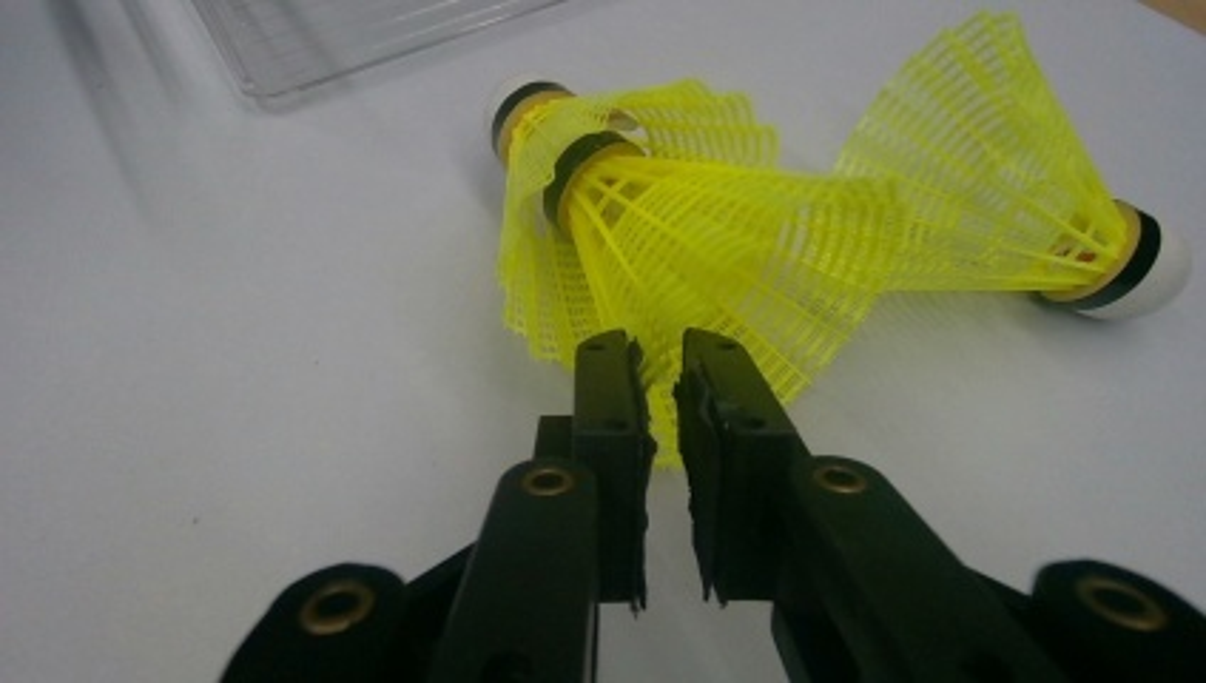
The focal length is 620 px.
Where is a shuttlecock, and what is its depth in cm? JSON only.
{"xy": [1110, 263], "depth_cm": 13.8}
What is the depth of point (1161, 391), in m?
0.149
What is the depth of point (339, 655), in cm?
5.1
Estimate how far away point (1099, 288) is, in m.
0.142
